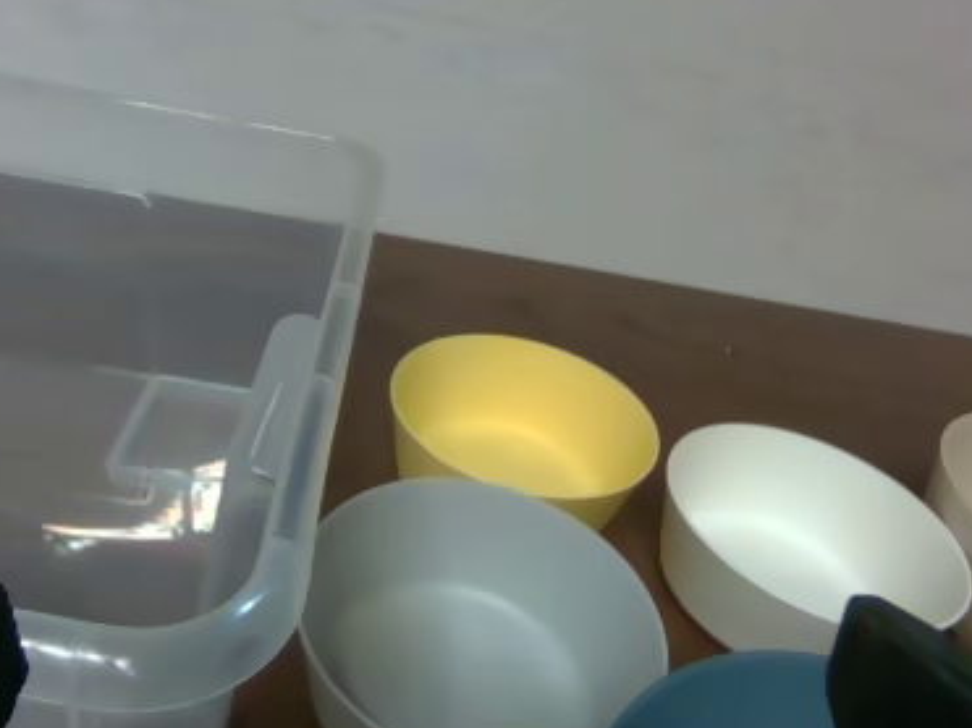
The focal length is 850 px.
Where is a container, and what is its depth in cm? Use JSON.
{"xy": [800, 532], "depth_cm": 38.4}
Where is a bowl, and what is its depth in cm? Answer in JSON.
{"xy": [486, 650], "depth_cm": 30.3}
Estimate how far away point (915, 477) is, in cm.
45.0
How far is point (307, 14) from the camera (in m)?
0.522
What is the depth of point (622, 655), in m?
0.278
